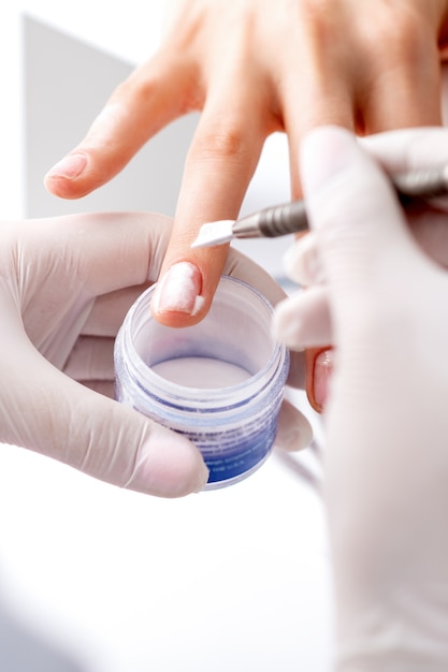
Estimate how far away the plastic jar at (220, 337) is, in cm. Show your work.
Edge pixels: (222, 276), (222, 487)
Real size ≈ 5.3 cm
Size in the image = 487 - 276 = 211 px
Focal length ≈ 1600 px
Distance = focal length · real size / size in the image = 1600 · 5.3 / 211 = 40.2 cm
